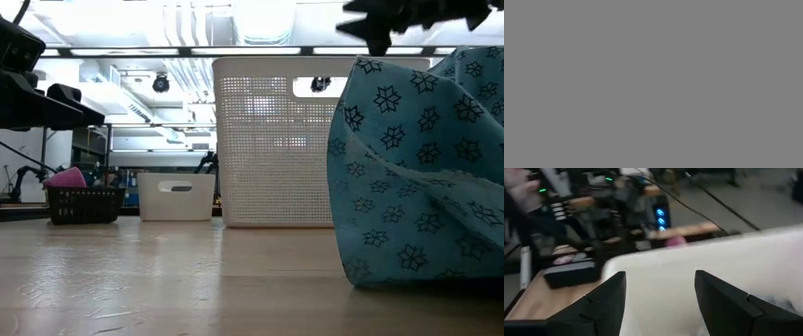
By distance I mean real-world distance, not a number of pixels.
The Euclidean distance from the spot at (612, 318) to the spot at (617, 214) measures forty-eight centimetres.
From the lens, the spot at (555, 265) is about sixty-four centimetres away.
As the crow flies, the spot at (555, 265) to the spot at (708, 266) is fifty-three centimetres.
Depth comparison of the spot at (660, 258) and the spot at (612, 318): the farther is the spot at (660, 258).
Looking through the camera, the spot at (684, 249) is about thirty-two centimetres away.
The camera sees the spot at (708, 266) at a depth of thirty-three centimetres.
